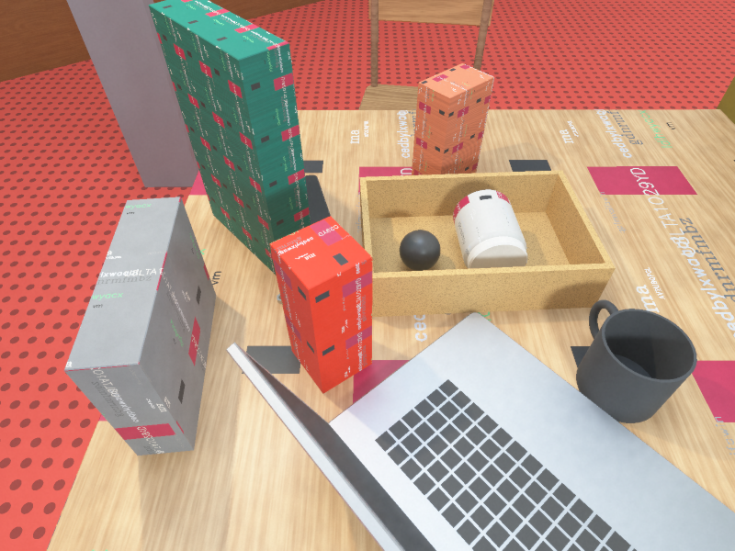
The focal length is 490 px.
Input: Is it the case that point (560, 136) lies farther from the camera than the jar at pixel (489, 231)? (yes/no)
Output: Yes.
Input: Depth reading at the box at pixel (451, 121)? No need to be exact.
Output: 71 cm.
Input: How far from the camera would you say point (429, 433) is? No need to be exact.
Output: 51 cm.
